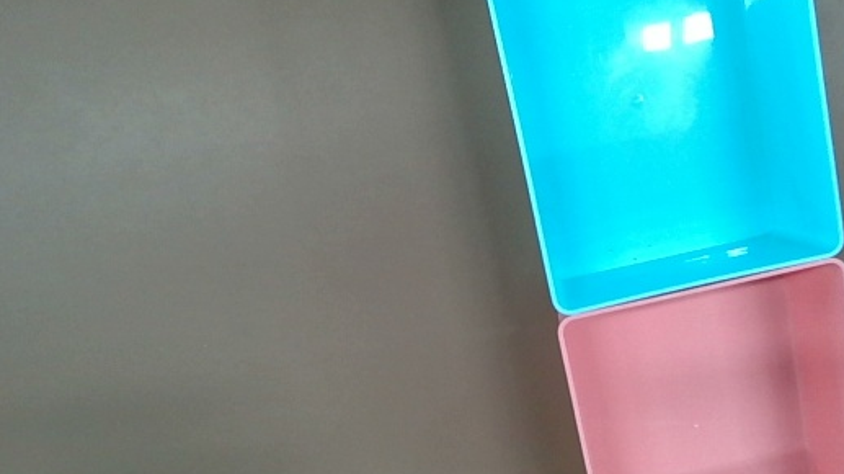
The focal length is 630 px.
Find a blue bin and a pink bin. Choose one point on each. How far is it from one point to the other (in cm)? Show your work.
Blue bin: at (655, 25), depth ≈ 57.6 cm
Pink bin: at (717, 394), depth ≈ 63.5 cm
Offset across the image ≈ 35.7 cm
Depth offset = 63.5 − 57.6 = 5.9 cm
Straight-line distance = √(offset across the image² + depth offset²) = √(35.7² + 5.9²) = 36.2 cm
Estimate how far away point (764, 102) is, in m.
0.57
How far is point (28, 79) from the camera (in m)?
0.58
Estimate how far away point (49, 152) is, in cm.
59.2
